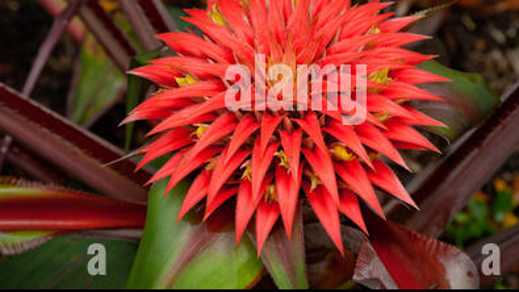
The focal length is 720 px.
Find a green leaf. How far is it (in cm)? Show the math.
Position in the image: (191, 249)
Edges: (143, 232), (260, 274)
Size in pixels = sqrt((260 - 143)^2 + (274 - 232)^2) = 124 px
Real size ≈ 5.7 cm
Distance = focal length * real size / size in pixels = 720 * 5.7 / 124 = 33.1 cm
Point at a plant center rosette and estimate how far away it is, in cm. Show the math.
Position in the image: (287, 105)
Edges: (126, 121), (444, 79)
Size in pixels = sqrt((444 - 126)^2 + (121 - 79)^2) = 321 px
Real size ≈ 14.3 cm
Distance = focal length * real size / size in pixels = 720 * 14.3 / 321 = 32.1 cm
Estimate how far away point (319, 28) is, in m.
0.339
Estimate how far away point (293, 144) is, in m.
0.306
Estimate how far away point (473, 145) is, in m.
0.426
